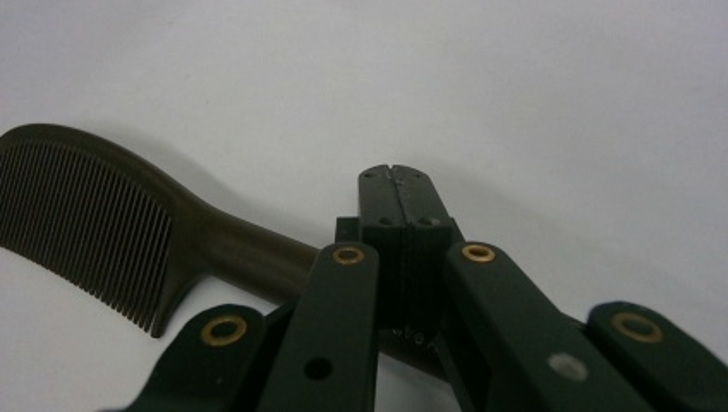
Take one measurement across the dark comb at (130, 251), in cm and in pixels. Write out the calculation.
Actual size: about 4.5 cm
Edge pixels: (104, 302), (169, 179)
Size in the image = sqrt((169 - 104)^2 + (302 - 179)^2) = 139 px
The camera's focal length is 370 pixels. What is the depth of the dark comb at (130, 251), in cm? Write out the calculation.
Depth = focal length * actual size / size in the image = 370 * 4.5 / 139 = 12.0 cm
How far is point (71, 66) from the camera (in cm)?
16.7
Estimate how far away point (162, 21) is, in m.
0.163
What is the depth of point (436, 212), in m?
0.083
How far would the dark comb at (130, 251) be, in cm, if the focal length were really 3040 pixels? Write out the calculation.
Depth = focal length * actual size / size in the image = 3040 * 4.5 / 139 = 98.4 cm
